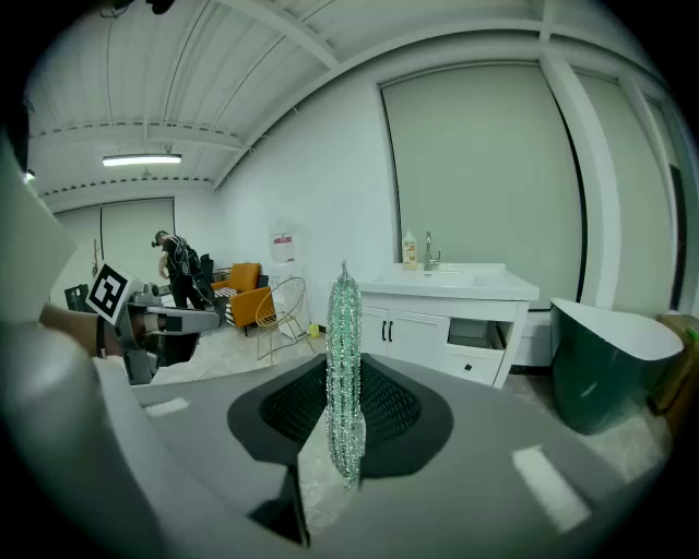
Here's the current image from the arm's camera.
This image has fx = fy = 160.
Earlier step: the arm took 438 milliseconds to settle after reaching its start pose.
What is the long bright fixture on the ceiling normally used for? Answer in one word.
Lighting

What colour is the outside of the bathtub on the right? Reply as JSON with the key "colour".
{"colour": "dark green"}

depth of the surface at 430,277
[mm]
approximately 996 millimeters

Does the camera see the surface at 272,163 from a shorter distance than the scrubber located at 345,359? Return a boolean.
false

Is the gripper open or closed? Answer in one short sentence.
The gripper is closed on the sparkly object between its fingers.

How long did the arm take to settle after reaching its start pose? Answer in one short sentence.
The arm took 438 milliseconds to settle.

